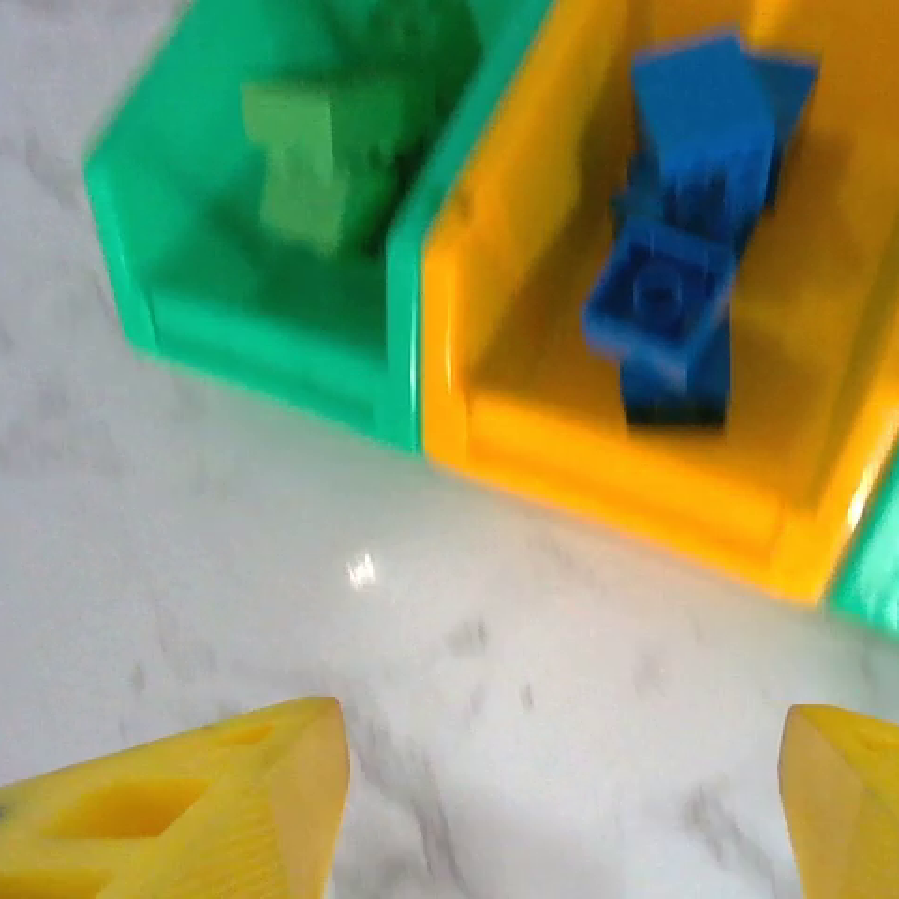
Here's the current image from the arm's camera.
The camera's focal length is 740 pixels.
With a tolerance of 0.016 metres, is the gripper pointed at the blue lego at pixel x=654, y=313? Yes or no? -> no
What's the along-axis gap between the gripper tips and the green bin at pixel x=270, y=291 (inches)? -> About 8.4 inches.
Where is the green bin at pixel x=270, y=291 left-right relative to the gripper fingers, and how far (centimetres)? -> About 11.5 centimetres to the left.
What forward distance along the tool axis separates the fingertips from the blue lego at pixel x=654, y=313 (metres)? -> Around 0.125 metres to go.
